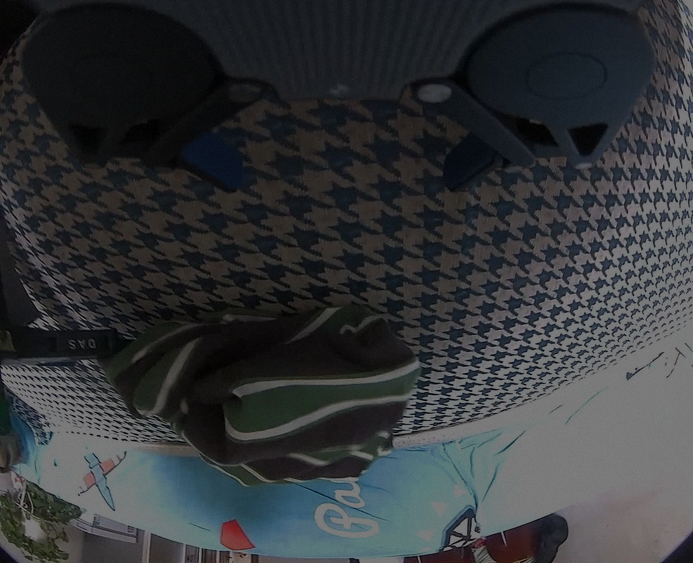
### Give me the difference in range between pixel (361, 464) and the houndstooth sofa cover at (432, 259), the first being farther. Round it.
4 cm

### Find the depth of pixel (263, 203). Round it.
17 cm

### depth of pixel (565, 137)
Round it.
6 cm

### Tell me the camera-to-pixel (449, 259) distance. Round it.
20 cm

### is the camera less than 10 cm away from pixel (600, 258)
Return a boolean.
false

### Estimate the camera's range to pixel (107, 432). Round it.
38 cm

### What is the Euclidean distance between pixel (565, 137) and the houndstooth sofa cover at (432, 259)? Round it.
13 cm

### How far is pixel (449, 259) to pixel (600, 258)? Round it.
15 cm

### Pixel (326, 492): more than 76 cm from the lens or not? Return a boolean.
false

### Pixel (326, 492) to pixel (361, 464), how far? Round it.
19 cm

